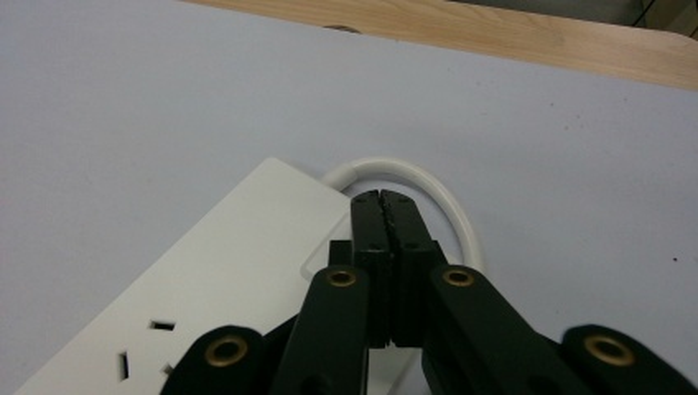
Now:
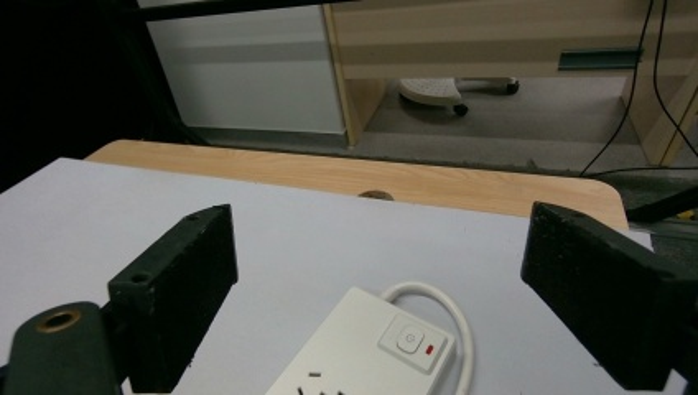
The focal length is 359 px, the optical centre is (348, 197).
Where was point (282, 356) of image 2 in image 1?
[131, 273]
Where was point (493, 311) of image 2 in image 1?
[518, 217]
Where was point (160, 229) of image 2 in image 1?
out of view
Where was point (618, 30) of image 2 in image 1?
out of view
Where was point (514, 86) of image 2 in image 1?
out of view
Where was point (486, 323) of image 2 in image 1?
[505, 236]
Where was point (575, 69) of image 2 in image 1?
out of view
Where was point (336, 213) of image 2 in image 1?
[269, 46]
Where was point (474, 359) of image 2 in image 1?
hidden
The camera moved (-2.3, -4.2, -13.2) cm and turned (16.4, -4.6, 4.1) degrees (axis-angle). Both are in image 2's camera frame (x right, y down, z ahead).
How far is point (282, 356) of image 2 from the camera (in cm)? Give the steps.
Match in image 1: (131, 273)
Lens distortion: small
Without the rotation = (131, 273) rotated by (-16.4, 4.6, -4.1) degrees = (157, 400)
Disparity in x = 157 - 282 = -125 px
Pixels from centre = 157 - 348 = -191 px
Depth = (focal length × move right - pixels from centre × move ahead) / disparity = (359 × (-2.3) - (-191) × (-13.2)) / (-125) = (-825.7 - 2521.2) / (-125) = -3346.9 / (-125) = 26.8 cm
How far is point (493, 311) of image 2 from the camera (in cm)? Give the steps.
Match in image 1: (518, 217)
Lens distortion: small
Without the rotation = (518, 217) rotated by (-16.4, 4.6, -4.1) degrees = (571, 313)
Disparity in x = 571 - 493 = 78 px
Pixels from centre = 571 - 348 = 223 px
Depth = (focal length × move right - pixels from centre × move ahead) / disparity = (359 × (-2.3) - 223 × (-13.2)) / 78 = (-825.7 - (-2943.6)) / 78 = 2117.9 / 78 = 27.2 cm
